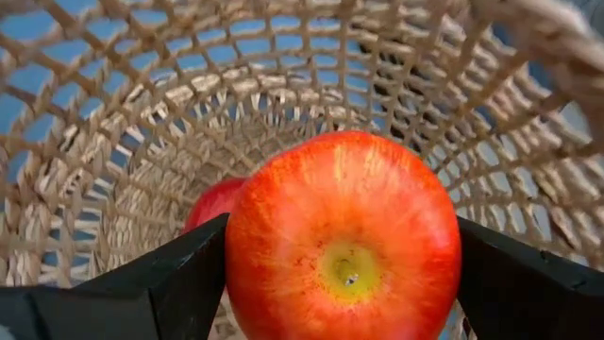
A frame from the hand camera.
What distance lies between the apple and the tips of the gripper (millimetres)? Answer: 32 mm.
